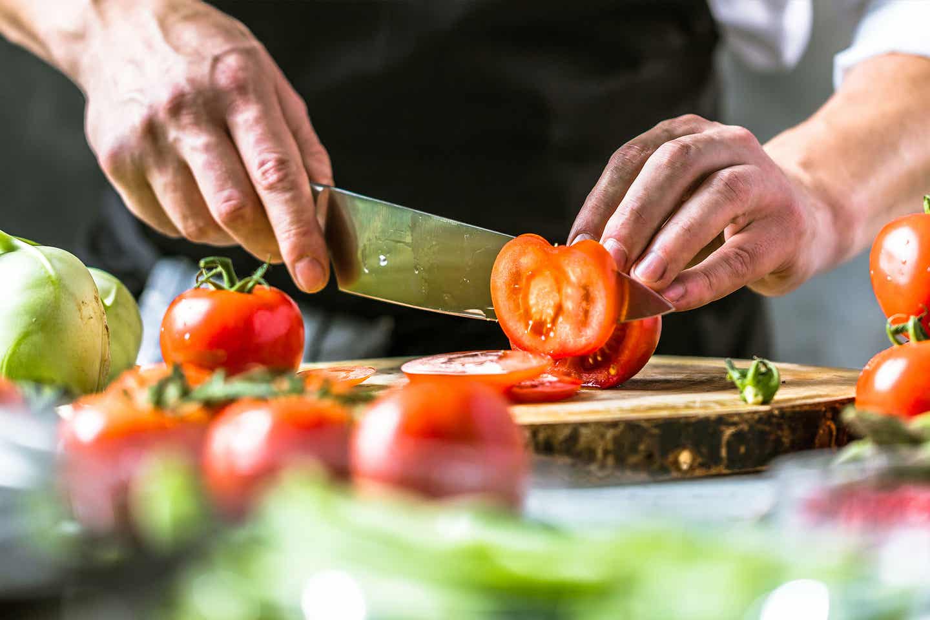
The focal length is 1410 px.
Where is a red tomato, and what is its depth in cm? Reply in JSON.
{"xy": [442, 442], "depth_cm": 50.6}
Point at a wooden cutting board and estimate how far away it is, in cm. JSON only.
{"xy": [675, 422], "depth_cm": 67.0}
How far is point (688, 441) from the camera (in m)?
0.672
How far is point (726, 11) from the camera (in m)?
1.121
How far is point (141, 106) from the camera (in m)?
0.891
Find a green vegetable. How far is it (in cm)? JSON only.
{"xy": [119, 321], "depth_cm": 83.7}
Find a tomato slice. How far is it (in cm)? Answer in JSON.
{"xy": [479, 367], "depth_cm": 74.0}
